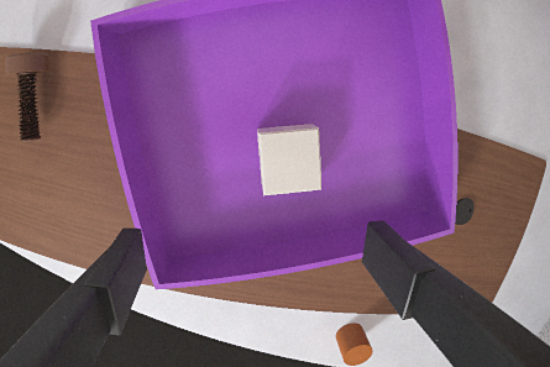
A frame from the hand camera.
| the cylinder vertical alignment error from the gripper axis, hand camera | down 6.8 inches |
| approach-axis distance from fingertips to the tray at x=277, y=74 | 5.2 inches |
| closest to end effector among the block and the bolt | the block |
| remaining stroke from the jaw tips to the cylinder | 4.0 inches |
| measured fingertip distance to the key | 10.1 inches |
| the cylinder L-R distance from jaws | right 4.3 inches |
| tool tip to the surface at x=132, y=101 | 6.7 inches |
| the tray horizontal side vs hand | right |
